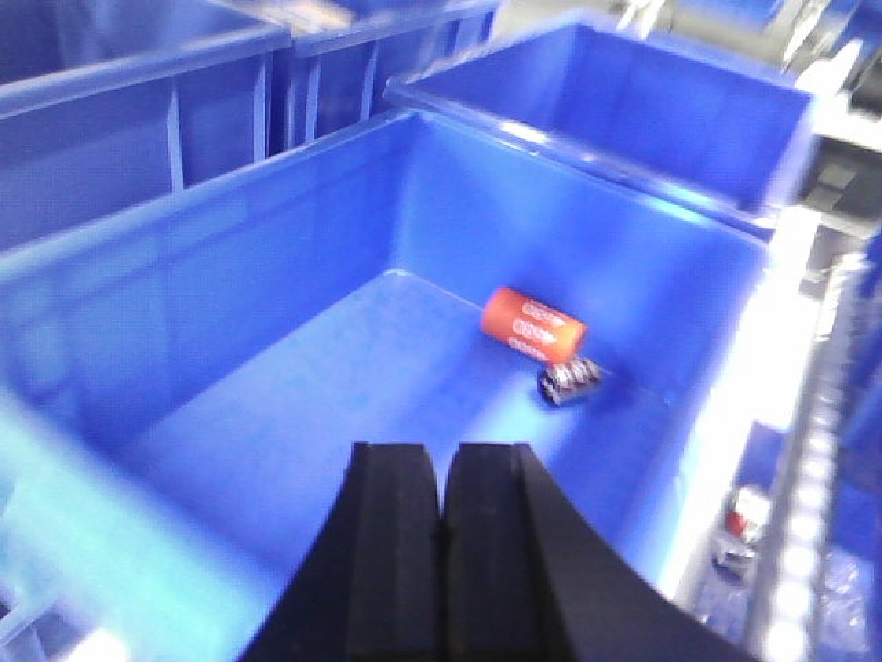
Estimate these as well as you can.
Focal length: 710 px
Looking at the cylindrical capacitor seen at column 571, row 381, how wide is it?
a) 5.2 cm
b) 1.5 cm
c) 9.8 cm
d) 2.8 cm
d
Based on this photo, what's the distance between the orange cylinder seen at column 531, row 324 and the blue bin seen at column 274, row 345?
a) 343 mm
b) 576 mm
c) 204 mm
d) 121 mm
c
